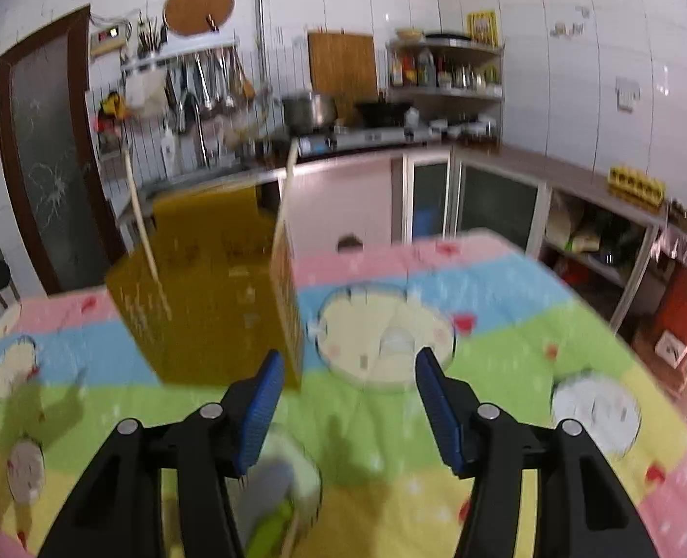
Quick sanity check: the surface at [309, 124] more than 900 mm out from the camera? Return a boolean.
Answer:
True
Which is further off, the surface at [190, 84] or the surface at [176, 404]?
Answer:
The surface at [190, 84]
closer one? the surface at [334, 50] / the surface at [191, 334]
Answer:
The surface at [191, 334]
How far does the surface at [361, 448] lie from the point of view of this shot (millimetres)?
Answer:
201 mm
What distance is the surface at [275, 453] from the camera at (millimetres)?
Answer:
201 mm
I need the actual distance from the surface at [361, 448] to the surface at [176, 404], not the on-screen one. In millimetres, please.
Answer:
177 mm
